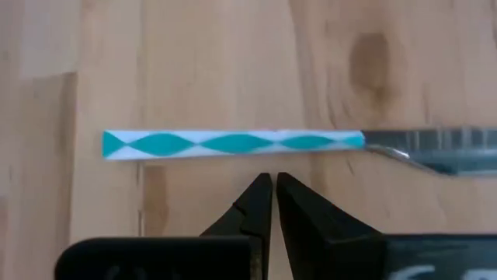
Operator: left or right to line up w/ the teal-and-white patterned handle located at (126, 144)?
Robot: left
Operator: Vertically, in the gripper's view, how far is the teal-and-white patterned handle located at (126, 144) from the jaws' center line, in centimeters? Digits only. Count down as positive.
Robot: -1.0
Operator: How deep is the teal-and-white patterned handle located at (126, 144) relative to the fingertips, in the gripper's pointing direction, in centimeters? Digits only.
Robot: 1.9
